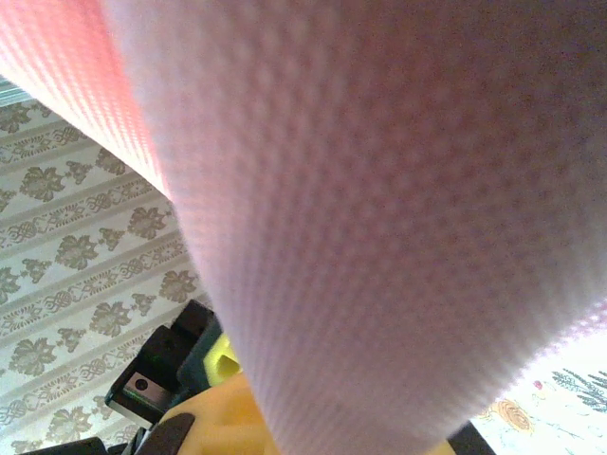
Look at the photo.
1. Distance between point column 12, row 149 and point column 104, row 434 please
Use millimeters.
approx. 550 mm
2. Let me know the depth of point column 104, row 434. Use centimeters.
approx. 67.2 cm
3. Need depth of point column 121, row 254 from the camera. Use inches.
approx. 28.0 in
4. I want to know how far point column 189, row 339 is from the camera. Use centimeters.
approx. 19.5 cm
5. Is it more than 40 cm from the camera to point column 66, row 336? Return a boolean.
true
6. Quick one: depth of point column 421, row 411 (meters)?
approx. 0.061 m
